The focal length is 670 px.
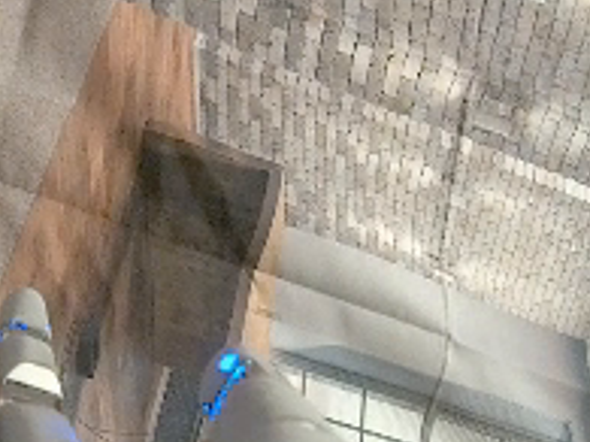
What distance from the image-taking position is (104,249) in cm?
51.8

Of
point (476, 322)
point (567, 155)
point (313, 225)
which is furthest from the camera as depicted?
point (567, 155)

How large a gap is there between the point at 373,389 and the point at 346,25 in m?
0.295

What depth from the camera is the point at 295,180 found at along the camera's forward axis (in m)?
0.596

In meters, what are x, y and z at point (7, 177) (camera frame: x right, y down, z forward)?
(-0.222, -0.034, 0.493)

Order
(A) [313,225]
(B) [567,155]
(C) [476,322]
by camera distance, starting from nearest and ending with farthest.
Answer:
1. (A) [313,225]
2. (C) [476,322]
3. (B) [567,155]

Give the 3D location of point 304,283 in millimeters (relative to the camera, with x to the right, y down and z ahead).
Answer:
(3, 48, 588)

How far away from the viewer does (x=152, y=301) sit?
530 millimetres

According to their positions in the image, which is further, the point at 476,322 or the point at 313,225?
the point at 476,322

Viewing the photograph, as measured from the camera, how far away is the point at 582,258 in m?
0.726

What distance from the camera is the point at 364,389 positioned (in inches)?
23.84

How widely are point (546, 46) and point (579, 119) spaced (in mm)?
70

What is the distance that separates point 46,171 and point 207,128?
0.137 meters

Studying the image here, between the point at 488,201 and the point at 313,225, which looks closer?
the point at 313,225

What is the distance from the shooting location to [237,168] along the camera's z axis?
57.1cm

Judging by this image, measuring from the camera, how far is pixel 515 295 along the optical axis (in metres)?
0.689

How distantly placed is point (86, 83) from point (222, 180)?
0.133m

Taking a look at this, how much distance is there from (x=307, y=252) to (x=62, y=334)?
0.214 meters

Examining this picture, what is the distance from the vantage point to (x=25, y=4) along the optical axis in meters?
0.517

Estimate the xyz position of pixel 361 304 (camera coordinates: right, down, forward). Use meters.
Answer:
(0.049, 0.066, 0.606)

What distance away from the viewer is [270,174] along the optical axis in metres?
0.584

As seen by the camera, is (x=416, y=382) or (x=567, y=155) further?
(x=567, y=155)

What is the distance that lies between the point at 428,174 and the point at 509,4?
0.591ft
